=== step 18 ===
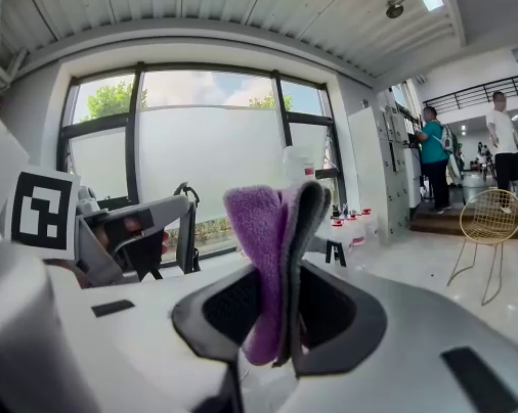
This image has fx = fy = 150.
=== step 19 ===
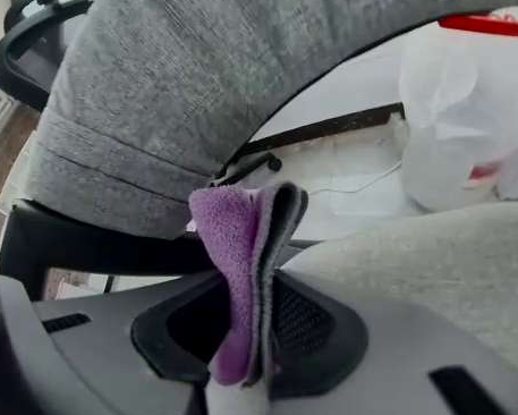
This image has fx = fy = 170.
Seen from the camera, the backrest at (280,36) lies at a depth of six centimetres.
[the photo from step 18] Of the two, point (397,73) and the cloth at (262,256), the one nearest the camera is the cloth at (262,256).
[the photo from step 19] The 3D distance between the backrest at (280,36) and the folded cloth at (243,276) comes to thirteen centimetres.
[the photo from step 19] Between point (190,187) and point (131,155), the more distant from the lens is point (190,187).
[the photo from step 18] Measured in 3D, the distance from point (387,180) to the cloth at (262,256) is two hundred sixteen centimetres.
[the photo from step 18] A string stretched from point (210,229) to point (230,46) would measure two hundred centimetres.
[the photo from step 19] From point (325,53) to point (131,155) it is thirteen centimetres.
